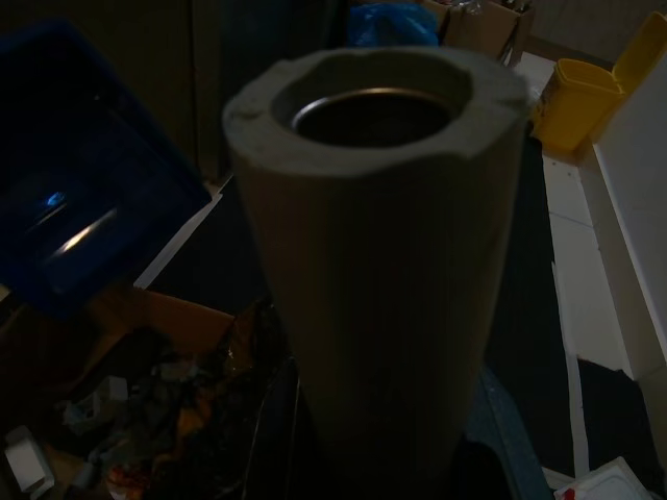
Input: What distance separates pixel (88, 219) from the thick grey handle @ (380, 260)?
Output: 62.6 centimetres
Input: How far away does pixel (258, 301) sit from the point where this was shot?
Output: 57.6 centimetres
Input: Can you tell how far pixel (646, 276) is from the camera?
Output: 108.4 centimetres
Input: distance from camera to the thick grey handle @ (380, 260)?
Output: 4.5 centimetres
Input: How much is the distance from pixel (258, 301) to pixel (646, 276)?
Output: 103.4 centimetres
Input: depth of pixel (317, 214)
Output: 4.4 centimetres
Input: How far from the camera would you say pixel (152, 302) is?
Output: 67.9 centimetres
